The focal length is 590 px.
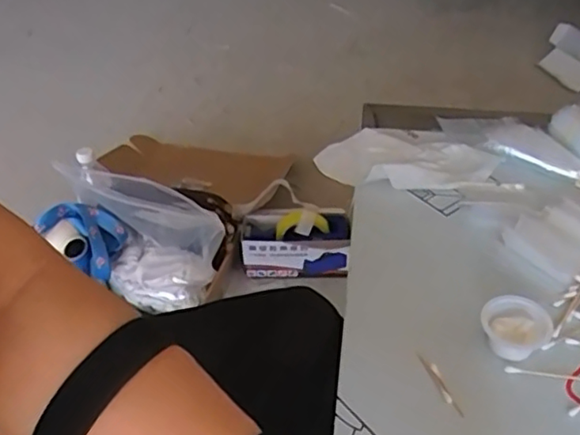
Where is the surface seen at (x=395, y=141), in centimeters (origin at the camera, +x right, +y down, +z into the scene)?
(12.3, -8.8, 68.6)

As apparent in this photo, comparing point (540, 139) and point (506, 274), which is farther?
point (540, 139)

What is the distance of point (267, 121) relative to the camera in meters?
1.680

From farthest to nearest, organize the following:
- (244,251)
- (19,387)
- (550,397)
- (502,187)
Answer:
1. (244,251)
2. (502,187)
3. (550,397)
4. (19,387)

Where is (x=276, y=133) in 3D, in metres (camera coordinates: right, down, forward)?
(-0.037, -0.233, 1.646)

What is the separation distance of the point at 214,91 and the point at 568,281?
1355 millimetres

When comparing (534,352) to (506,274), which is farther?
(506,274)

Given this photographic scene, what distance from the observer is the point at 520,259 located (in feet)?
1.754

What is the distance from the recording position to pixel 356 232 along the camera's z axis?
1.914ft

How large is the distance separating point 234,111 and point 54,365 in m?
1.489

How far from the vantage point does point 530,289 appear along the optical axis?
0.512 meters

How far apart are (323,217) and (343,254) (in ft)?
0.261

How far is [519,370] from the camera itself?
0.459 metres

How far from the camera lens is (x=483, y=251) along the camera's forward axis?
1.801ft

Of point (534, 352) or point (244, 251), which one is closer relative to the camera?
point (534, 352)

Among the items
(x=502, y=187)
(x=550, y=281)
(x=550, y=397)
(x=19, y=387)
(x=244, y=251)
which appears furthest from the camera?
(x=244, y=251)

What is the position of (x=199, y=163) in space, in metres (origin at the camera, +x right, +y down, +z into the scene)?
(-0.226, -0.135, 1.488)

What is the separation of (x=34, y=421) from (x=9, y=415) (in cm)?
1.3

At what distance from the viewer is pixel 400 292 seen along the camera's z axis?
527 mm

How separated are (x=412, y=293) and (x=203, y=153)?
1.033m

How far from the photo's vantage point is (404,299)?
52.1 centimetres

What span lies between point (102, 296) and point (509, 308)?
329 mm

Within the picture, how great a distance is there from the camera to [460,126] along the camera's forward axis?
725 mm
